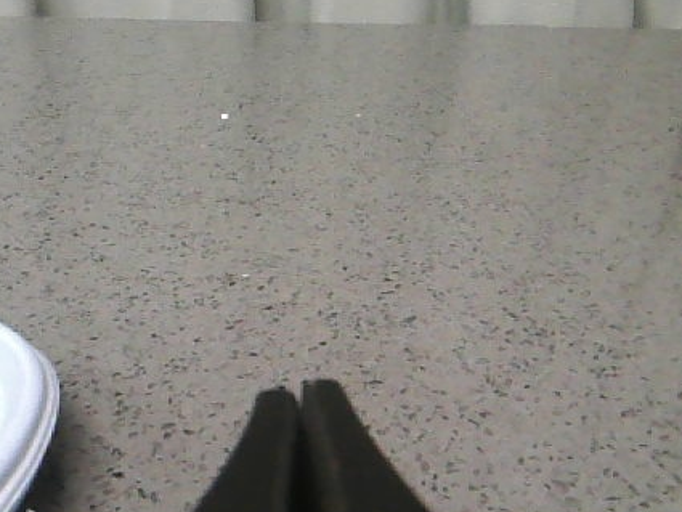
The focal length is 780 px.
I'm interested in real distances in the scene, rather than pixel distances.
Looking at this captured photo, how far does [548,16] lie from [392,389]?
455 mm

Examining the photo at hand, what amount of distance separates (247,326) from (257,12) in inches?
16.03

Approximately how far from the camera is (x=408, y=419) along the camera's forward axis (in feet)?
0.734

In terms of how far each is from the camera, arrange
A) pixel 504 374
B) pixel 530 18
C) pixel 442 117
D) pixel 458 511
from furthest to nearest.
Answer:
pixel 530 18
pixel 442 117
pixel 504 374
pixel 458 511

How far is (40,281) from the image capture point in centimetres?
27.5

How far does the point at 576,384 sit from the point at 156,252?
0.512ft

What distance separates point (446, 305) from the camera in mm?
273

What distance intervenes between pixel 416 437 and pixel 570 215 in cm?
15.5

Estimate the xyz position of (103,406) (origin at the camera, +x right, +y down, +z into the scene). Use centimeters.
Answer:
(-6.7, 4.3, 22.2)

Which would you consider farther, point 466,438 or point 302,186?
point 302,186

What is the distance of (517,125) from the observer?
1.391 ft

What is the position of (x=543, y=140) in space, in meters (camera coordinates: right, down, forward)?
(0.104, -0.060, 0.409)

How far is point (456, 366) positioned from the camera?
245 millimetres

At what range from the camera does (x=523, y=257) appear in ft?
0.997

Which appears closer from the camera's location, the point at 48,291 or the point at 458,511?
the point at 458,511

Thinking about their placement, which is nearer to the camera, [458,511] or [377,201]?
[458,511]

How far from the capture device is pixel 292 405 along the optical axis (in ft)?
0.349

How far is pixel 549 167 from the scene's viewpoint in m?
0.379

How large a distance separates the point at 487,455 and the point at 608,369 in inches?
2.25

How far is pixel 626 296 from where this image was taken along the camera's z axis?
0.929 feet

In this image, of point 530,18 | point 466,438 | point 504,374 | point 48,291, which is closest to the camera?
point 466,438

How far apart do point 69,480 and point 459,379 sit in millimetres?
114

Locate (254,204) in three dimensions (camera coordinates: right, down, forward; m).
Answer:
(-0.037, -0.022, 0.334)
